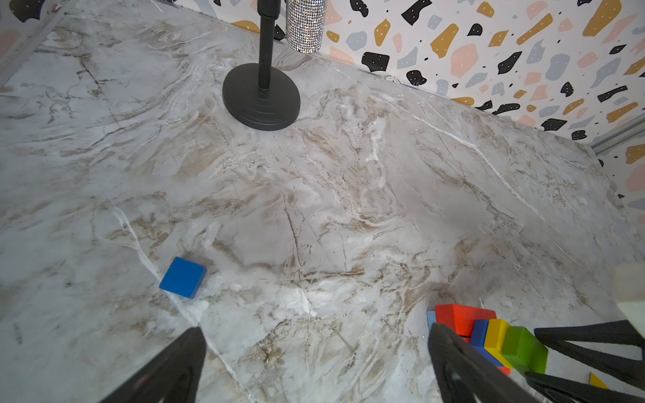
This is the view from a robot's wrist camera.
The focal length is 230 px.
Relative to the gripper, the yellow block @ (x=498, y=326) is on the right.
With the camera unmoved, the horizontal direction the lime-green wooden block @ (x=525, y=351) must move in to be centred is left.
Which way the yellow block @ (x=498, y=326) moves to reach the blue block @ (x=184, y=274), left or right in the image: left.
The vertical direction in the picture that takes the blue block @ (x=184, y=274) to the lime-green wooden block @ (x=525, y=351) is down.
